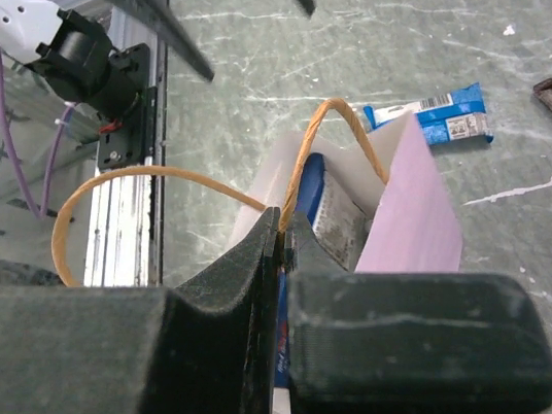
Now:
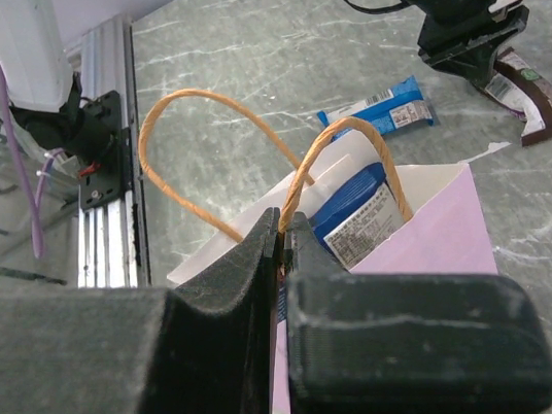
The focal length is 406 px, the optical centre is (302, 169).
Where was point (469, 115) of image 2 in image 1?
[534, 138]
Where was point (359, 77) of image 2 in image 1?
[415, 74]
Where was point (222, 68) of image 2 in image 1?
[264, 37]
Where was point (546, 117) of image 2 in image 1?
out of view
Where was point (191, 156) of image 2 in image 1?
[219, 130]
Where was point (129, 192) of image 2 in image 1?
[149, 158]
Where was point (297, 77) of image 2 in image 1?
[345, 62]
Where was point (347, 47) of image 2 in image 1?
[406, 37]
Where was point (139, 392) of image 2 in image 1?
on the gripper
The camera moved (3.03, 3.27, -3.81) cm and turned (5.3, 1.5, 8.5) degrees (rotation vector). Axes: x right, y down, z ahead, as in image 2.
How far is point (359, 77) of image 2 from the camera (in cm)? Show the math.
Match in image 1: (415, 74)
Lens distortion: small
Without the rotation = (415, 74) rotated by (-5.3, -1.5, -8.5) degrees = (390, 99)
Disparity in x = 390 - 359 = 31 px
Pixels from centre = 390 - 302 = 88 px
Depth = (focal length * move right - pixels from centre * move ahead) / disparity = (406 * 3.03 - 88 * (-3.81)) / 31 = (1230.18 - (-335.28)) / 31 = 1565.46 / 31 = 50.5 cm
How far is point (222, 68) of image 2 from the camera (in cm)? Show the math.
Match in image 1: (264, 37)
Lens distortion: small
Without the rotation = (264, 37) rotated by (-5.3, -1.5, -8.5) degrees = (238, 85)
Disparity in y = 85 - 68 = 17 px
Pixels from centre = 85 - 169 = -84 px
Depth = (focal length * move down - pixels from centre * move ahead) / disparity = (406 * 3.27 - (-84) * (-3.81)) / 17 = (1327.62 - 320.04) / 17 = 1007.58 / 17 = 59.3 cm
